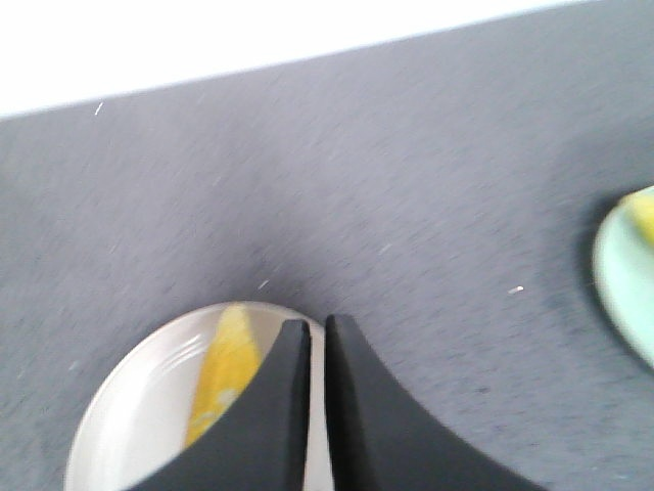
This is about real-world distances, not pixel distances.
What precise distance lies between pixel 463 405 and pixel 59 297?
316mm

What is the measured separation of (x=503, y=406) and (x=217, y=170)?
30.9 cm

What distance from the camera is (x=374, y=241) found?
0.420 metres

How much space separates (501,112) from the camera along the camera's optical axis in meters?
0.494

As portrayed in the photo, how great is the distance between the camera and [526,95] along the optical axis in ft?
1.654

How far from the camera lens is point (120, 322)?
0.389m

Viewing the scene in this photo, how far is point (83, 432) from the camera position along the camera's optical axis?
320 mm

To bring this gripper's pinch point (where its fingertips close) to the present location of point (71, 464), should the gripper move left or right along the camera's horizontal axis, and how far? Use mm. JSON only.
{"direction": "left", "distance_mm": 149}

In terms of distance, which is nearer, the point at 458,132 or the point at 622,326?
the point at 622,326

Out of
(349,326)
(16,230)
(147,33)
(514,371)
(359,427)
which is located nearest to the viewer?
(359,427)

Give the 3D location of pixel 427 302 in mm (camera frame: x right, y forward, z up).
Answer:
(84, 385, -60)

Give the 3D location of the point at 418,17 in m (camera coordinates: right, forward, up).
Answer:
(0.113, 0.564, 0.229)

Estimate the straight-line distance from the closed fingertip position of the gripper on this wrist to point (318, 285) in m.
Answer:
0.280

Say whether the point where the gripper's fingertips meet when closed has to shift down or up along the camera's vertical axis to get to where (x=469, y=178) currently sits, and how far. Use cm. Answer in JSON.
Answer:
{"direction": "up", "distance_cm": 7.1}

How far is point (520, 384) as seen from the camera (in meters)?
0.346

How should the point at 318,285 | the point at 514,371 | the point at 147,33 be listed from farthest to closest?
the point at 147,33, the point at 318,285, the point at 514,371

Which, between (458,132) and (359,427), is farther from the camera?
(458,132)

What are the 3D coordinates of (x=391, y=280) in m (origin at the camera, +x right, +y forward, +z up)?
(0.059, 0.398, -0.045)

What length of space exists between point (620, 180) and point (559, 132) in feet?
0.227

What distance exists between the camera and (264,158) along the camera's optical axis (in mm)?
481

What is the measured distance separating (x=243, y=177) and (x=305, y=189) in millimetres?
60

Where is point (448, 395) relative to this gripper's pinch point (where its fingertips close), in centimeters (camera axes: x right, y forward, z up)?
(8.9, 22.5, -8.6)

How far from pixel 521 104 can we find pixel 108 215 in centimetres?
40.3

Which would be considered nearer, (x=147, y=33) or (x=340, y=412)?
(x=340, y=412)

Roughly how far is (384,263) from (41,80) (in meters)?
0.401

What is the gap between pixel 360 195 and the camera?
44.8 cm

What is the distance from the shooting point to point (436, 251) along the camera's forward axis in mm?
411
